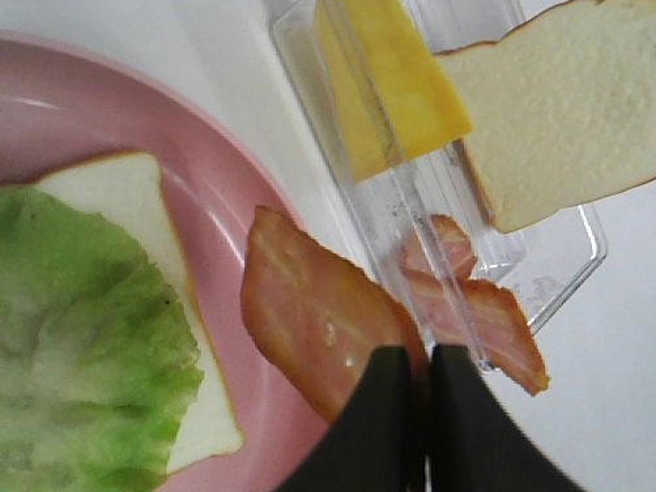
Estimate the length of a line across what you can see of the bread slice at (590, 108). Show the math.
True size ≈ 9.9 cm
Edge pixels: (553, 7), (620, 190)
Size in the image = √((620 - 553)² + (190 - 7)²) = 195 px
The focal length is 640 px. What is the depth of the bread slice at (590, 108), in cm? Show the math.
Depth = focal length × true size / size in the image = 640 × 9.9 / 195 = 32.5 cm
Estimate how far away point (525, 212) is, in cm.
35.4
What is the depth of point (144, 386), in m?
0.195
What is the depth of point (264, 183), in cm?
23.3
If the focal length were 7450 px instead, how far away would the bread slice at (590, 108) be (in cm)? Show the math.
Depth = focal length × true size / size in the image = 7450 × 9.9 / 195 = 378.2 cm
